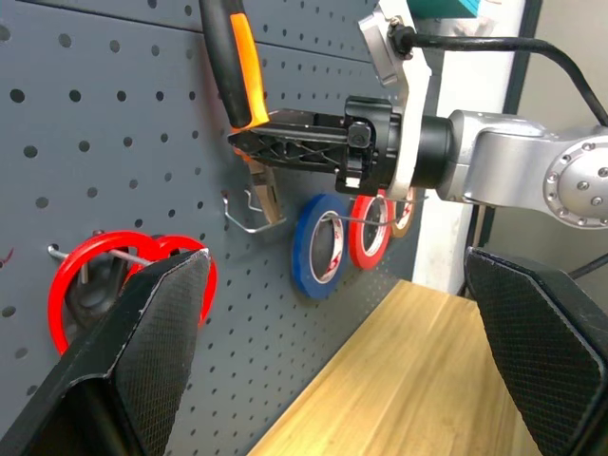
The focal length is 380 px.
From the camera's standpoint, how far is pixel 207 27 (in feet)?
0.671

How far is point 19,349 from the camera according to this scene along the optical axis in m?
0.185

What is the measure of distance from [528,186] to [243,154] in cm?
17.6

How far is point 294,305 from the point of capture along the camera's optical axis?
1.308 feet

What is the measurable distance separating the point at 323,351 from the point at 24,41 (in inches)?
16.89

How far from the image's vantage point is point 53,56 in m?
0.166

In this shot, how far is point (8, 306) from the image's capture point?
0.176m

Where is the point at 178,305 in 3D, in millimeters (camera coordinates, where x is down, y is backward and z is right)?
(17, -83, -28)

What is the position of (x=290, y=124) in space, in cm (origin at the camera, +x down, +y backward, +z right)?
(-6.6, -23.4, -0.9)

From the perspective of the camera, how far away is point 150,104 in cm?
21.1

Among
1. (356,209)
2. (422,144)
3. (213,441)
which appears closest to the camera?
(422,144)

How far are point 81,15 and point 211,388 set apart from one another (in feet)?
0.905

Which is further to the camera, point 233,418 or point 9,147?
point 233,418

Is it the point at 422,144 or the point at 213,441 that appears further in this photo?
the point at 213,441

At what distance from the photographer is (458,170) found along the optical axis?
9.10 inches

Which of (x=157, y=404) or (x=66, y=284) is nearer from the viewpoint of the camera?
(x=157, y=404)

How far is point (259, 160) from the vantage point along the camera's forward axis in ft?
0.804

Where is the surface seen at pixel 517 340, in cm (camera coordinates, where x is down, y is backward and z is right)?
(2.4, -8.0, 4.6)

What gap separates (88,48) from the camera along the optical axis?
6.96 inches

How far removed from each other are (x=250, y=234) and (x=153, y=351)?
0.240 meters

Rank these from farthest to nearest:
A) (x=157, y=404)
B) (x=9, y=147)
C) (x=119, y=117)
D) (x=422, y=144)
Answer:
(x=422, y=144) > (x=119, y=117) > (x=9, y=147) > (x=157, y=404)

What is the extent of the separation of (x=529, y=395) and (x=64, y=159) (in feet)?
0.673

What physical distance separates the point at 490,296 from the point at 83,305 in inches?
7.22
